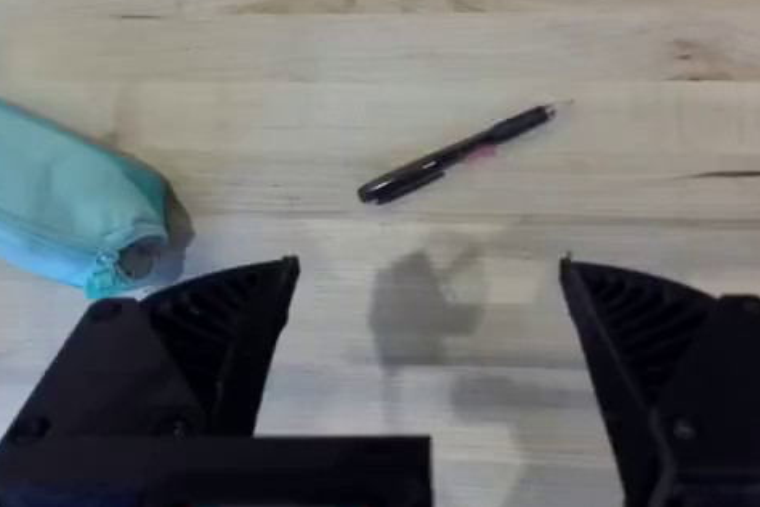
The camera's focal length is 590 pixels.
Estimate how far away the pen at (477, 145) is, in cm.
36.8
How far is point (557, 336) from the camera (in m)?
0.361
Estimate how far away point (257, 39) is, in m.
0.393
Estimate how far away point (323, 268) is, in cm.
37.7
